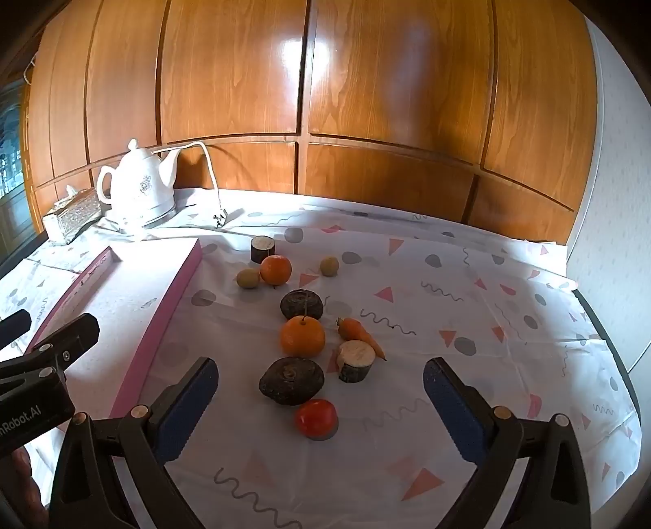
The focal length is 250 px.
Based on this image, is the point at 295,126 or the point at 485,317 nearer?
the point at 485,317

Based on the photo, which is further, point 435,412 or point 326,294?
point 326,294

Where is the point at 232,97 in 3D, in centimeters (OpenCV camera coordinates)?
(-18.8, -39.8, 40.2)

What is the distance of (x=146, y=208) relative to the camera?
1.322 feet

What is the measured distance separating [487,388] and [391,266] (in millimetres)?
223

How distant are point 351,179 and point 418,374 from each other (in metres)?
0.41

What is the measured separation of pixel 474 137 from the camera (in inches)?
15.11

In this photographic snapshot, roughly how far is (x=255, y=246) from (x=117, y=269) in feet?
0.78

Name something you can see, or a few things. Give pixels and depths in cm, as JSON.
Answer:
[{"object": "patterned cloth", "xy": [468, 309], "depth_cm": 30.1}, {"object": "small carrot", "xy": [358, 332], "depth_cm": 23.9}, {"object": "red tomato", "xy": [316, 417], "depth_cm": 15.9}]

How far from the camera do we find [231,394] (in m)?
0.18

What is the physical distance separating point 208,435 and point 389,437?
139 mm

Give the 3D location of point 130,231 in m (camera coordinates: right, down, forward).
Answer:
(-0.402, -0.111, 0.411)

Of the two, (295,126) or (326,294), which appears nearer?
(326,294)

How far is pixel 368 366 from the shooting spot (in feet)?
0.65

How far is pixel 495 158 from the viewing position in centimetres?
39.6

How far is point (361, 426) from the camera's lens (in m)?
0.17

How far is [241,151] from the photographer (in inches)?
18.82

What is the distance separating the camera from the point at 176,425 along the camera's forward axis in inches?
2.54
